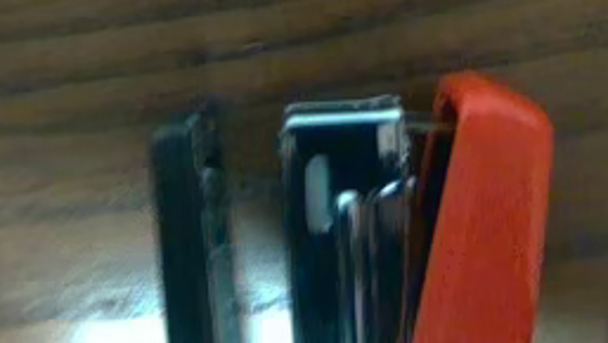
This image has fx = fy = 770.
Prompt: Please report the distance between the lens and pixel [254, 22].
Response: 9.6 centimeters.

Prompt: Please report the distance between the lens and pixel [128, 313].
Response: 10.6 centimeters.

Prompt: Please report the distance between the lens and pixel [301, 237].
Response: 8.6 centimeters.

Prompt: Please report the distance between the lens and pixel [173, 209].
Response: 8.7 centimeters.

Prompt: Please report the distance between the lens and pixel [211, 114].
Response: 9.9 centimeters.

Prompt: Please report the distance between the lens and pixel [126, 263].
Response: 10.4 centimeters.

Prompt: Pixel [486, 145] is how far from the camera?
Response: Close to 8.0 centimeters.

